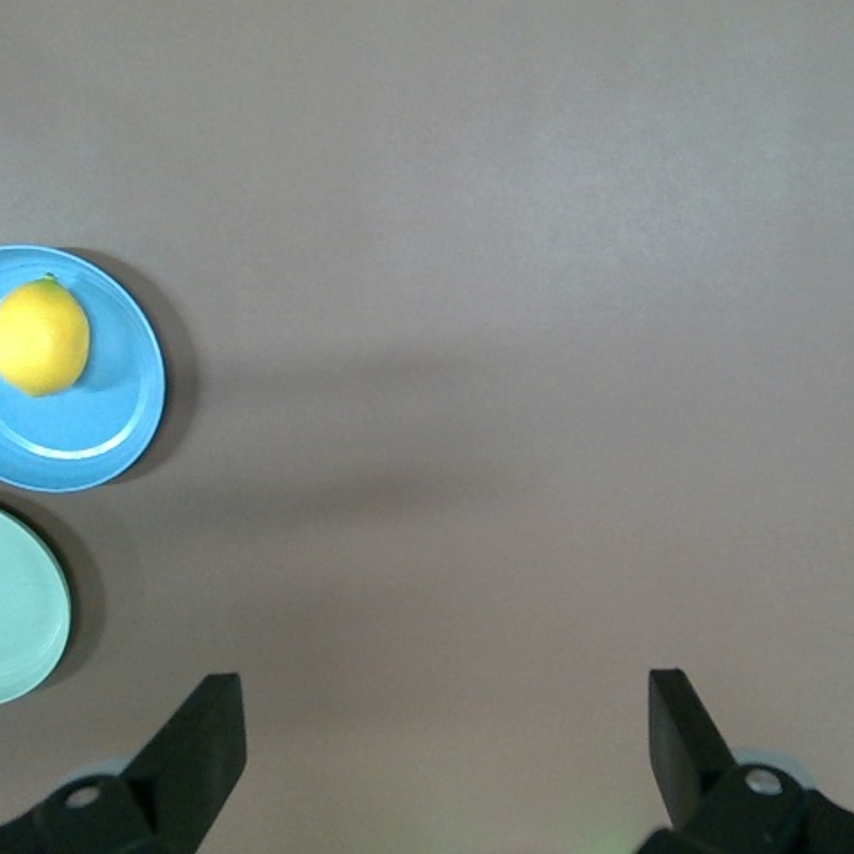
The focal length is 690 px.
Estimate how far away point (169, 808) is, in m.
0.115
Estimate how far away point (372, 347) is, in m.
0.565
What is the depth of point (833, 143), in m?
0.530
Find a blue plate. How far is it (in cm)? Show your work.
Location: (68, 440)
Edge pixels: (42, 248), (42, 490)
Apparent size = 490 − 248 = 242 px
True size ≈ 19.7 cm
Distance from the camera = focal length × true size / apparent size = 690 × 19.7 / 242 = 56.2 cm
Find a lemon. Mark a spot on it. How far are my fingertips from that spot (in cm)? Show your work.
Where the fingertips would meet: pixel (448, 680), depth ≈ 16.4 cm
Lemon: pixel (40, 330), depth ≈ 49.8 cm
Ahead = object depth − fingertip depth = 49.8 − 16.4 = 33.4 cm
Right of the fingertips ≈ -32.0 cm
Down from the fingertips ≈ -13.3 cm
Distance = √(ahead² + right² + down²) = √(33.4² + (-32.0)² + (-13.3)²) = 48.1 cm
